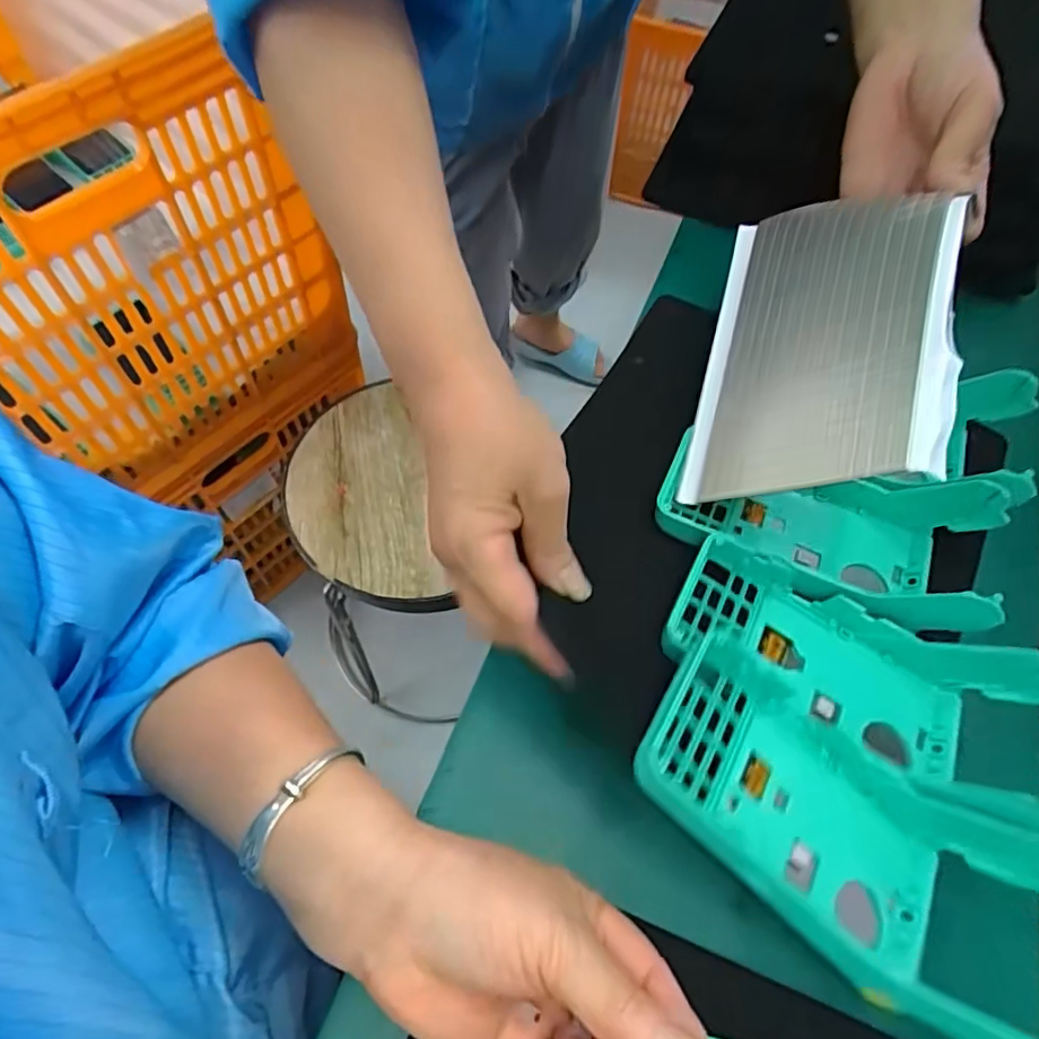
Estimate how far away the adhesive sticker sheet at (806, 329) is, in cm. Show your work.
Edge pixels: (823, 202), (823, 484)
Physical span ≈ 15.3 cm
Span in the image = 484 − 202 = 282 px
Focal length ≈ 660 px
Distance = focal length × physical span / span in the image = 660 × 15.3 / 282 = 35.8 cm
